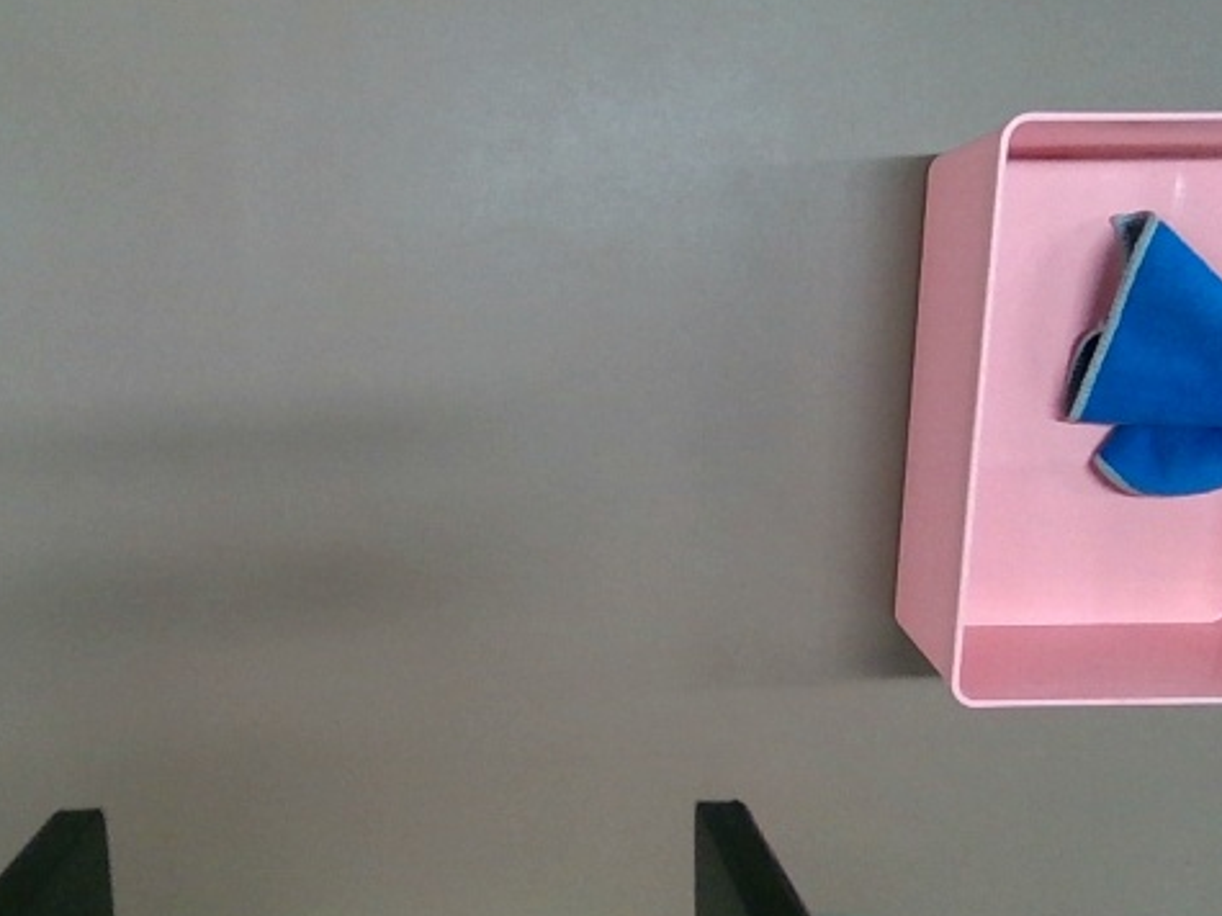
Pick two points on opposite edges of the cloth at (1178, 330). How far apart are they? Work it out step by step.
Physical size ≈ 15.6 cm
Edge pixels: (1178, 232), (1178, 495)
Size in the image = 495 − 232 = 263 px
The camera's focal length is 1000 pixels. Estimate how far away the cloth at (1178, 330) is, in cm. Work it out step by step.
Distance = focal length × physical size ÷ size in the image = 1000 × 15.6 ÷ 263 = 59.3 cm
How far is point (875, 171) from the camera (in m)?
0.60
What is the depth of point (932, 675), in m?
0.66
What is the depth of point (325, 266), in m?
0.61
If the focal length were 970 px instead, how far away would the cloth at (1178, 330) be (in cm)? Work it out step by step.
Distance = focal length × physical size ÷ size in the image = 970 × 15.6 ÷ 263 = 57.5 cm
